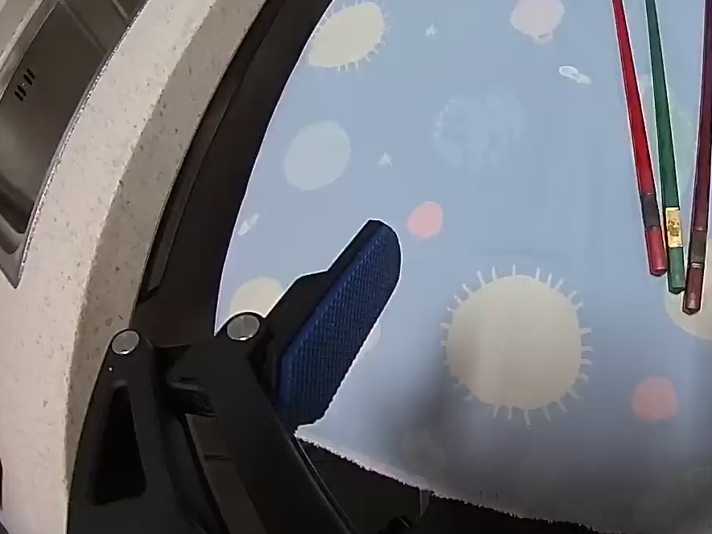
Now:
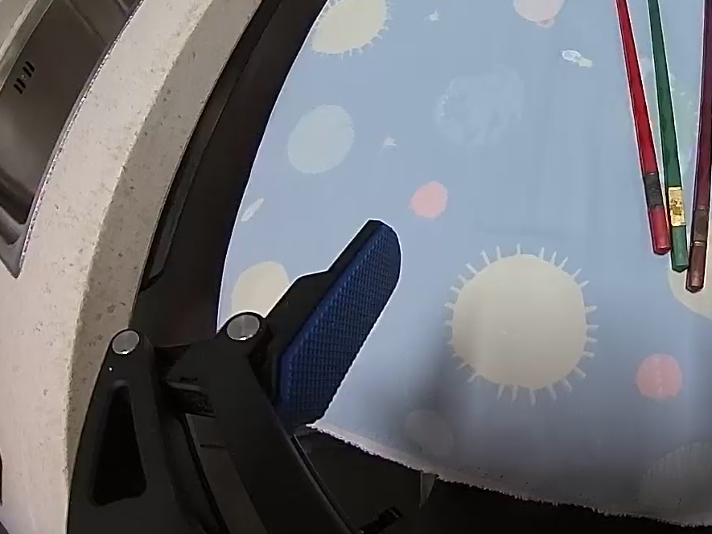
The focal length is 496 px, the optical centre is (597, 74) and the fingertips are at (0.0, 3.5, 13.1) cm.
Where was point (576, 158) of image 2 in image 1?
[573, 178]
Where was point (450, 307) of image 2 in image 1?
[446, 327]
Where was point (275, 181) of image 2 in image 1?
[272, 196]
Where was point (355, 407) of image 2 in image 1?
[351, 420]
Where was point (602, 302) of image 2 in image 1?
[597, 324]
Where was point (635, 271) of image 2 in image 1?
[631, 293]
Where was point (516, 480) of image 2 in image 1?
[512, 499]
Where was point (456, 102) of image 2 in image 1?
[454, 121]
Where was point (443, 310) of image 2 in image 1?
[439, 329]
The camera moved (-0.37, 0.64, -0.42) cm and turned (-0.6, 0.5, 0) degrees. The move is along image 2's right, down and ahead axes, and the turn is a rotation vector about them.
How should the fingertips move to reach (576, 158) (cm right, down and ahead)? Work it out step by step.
Match in image 1: (573, 178)
Lens distortion: small
Corrected for the turn = (573, 178) rotated by (0.6, -0.5, 0) degrees = (569, 173)
Shift in y = 173 - 158 = 15 px
Pixels from centre = 173 - 74 = 99 px
Depth = (focal length * move down - pixels from centre * move ahead) / shift = (496 * 0.64 - 99 * (-0.42)) / 15 = (317.44 - (-41.58)) / 15 = 359.02 / 15 = 23.9 cm
Right of the camera = (x - centre x) * depth / focal length = (576 - 597) * 23.9 / 496 = -1.0 cm
Down from the camera = (y - centre y) * depth / focal length = (158 - 74) * 23.9 / 496 = 4.0 cm
Offset = (right, down, depth) - fingertips = (-1.0, 4.0, 23.9) - (0.0, 3.5, 13.1) = (-1.0, 0.5, 10.8) cm
Between the fingers? no
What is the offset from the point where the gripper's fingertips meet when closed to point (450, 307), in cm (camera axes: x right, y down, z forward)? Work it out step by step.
Match in image 1: (446, 327)
Lens distortion: too large to triangulate
Estimated depth: about 20.1 cm
Right of the camera: about -6.7 cm
Down from the camera: about 10.6 cm
Offset = (right, down, depth) - fingertips = (-6.7, 10.6, 20.1) - (0.0, 3.5, 13.1) = (-6.7, 7.1, 7.0) cm
Between the fingers? no
